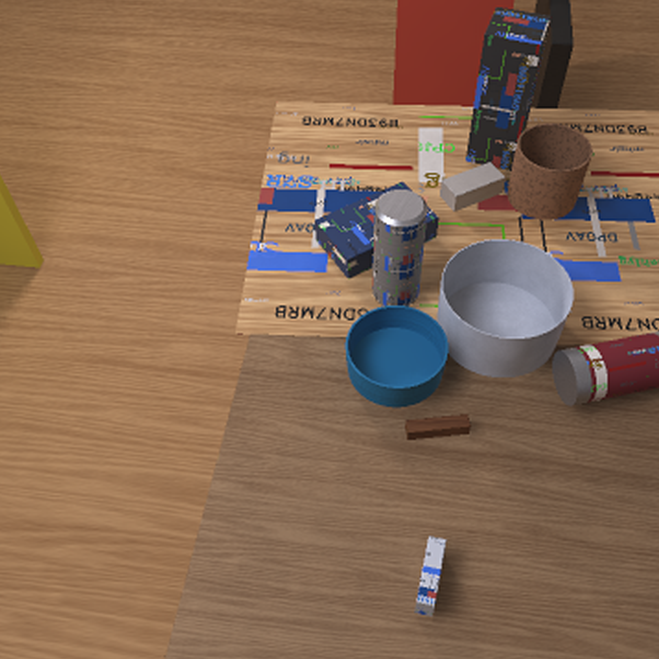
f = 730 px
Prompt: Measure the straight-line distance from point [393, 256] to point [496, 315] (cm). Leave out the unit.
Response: 14.5

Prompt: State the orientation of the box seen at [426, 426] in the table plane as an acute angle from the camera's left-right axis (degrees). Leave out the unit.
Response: 5

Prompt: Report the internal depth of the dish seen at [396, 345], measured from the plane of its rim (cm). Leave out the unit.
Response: 3.4

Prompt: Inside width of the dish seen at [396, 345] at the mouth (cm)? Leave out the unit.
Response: 9.9

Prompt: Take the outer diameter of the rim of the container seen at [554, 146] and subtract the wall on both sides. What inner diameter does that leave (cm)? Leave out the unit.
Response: 8.2

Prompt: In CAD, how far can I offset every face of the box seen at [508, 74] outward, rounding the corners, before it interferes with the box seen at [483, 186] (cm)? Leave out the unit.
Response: 2.2

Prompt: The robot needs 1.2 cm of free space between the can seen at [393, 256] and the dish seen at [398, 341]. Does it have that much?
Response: Yes.

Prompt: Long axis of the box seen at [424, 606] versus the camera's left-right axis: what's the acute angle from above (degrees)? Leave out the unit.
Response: 75

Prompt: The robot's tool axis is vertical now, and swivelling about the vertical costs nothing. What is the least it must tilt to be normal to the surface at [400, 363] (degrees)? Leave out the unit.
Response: 0

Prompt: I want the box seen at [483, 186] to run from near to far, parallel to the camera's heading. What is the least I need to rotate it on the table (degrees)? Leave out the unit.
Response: 66

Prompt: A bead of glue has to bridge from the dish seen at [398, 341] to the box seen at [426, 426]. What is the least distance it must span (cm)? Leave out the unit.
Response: 2.3

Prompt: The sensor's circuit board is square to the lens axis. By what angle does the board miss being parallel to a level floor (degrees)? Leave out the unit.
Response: 38

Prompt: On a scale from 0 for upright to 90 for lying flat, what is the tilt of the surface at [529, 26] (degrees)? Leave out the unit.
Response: 90

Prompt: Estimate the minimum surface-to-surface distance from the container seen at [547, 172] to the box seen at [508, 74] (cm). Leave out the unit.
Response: 1.1

